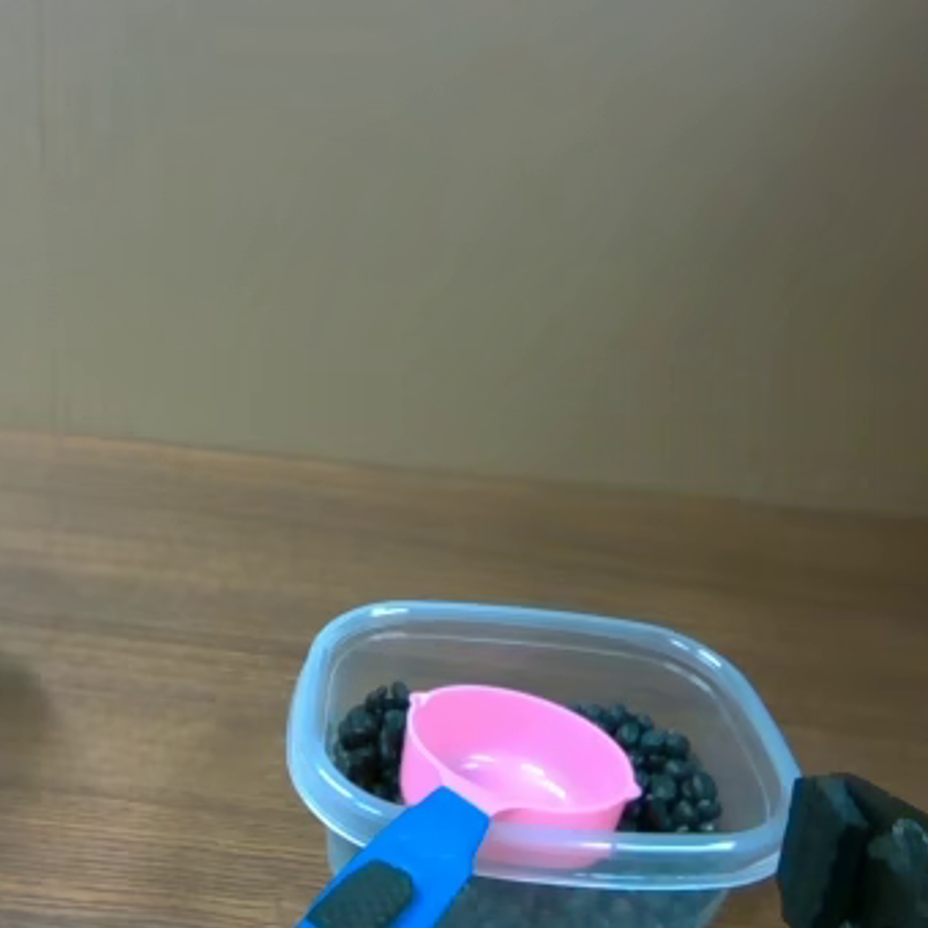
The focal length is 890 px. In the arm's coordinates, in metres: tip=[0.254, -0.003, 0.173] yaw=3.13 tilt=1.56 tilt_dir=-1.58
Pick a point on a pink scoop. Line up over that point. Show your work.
Pink scoop: pixel (495, 746)
Spot straight below the gripper: below the picture
Error right in the picture ≈ 0.052 m
Error up in the picture ≈ 0.172 m
Picture right, in the arm's axes = (cos(yaw), sin(yaw)) = (cos(3.13), sin(3.13)) = (-1.000, 0.012)
Picture up, in the arm's axes = (-sin(yaw), cos(yaw)) = (-0.012, -1.000)
Move = error right · picture right + error up · picture up = 0.052 · (-1.000, 0.012) + 0.172 · (-0.012, -1.000) = (-0.054, -0.171) m
Target = tip + move = (0.254, -0.003) + (-0.054, -0.171) = (0.200, -0.174) m
Length of the move = √((-0.054)² + (-0.171)²) = 0.179 m
Lined up before the move (within 0.02 m)? 0.179 ≥ 0.02, so no
